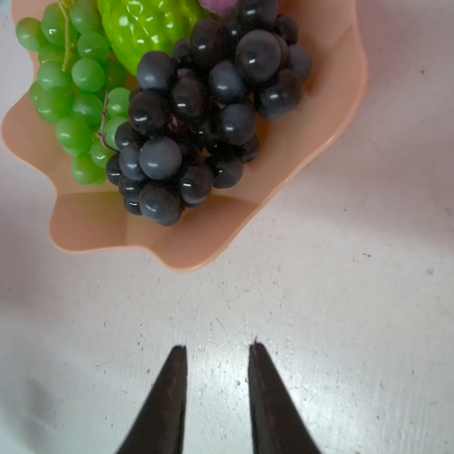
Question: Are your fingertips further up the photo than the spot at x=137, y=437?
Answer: yes

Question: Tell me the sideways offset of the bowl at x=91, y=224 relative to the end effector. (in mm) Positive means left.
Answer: 81

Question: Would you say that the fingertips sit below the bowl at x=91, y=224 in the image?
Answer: yes

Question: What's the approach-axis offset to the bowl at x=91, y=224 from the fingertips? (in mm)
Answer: 104

